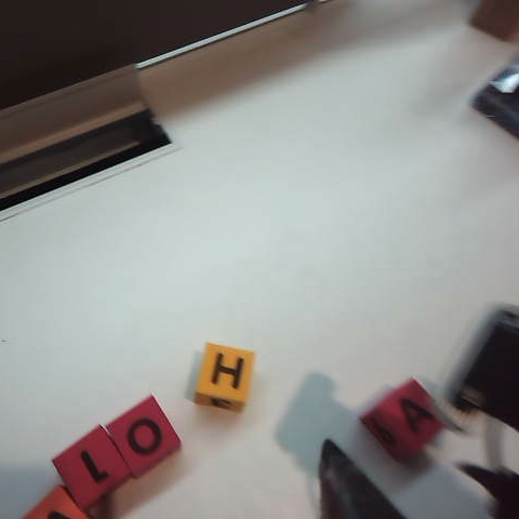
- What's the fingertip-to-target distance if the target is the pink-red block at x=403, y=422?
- 424mm
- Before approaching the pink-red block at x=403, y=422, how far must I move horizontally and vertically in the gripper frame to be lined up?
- right: 199mm, then down: 269mm
